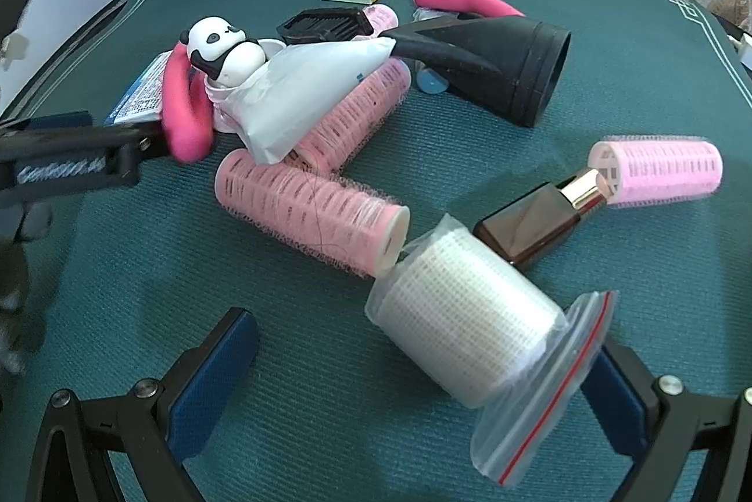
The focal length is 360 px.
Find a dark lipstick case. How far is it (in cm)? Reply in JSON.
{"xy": [536, 218], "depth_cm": 11.3}
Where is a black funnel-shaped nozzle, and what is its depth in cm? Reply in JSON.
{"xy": [495, 61], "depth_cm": 13.6}
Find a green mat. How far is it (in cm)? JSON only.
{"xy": [309, 392], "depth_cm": 10.1}
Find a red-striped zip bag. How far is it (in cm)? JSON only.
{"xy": [541, 410], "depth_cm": 6.9}
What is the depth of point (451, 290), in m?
0.08
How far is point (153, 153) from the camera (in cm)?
14.2
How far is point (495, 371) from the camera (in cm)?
7.4
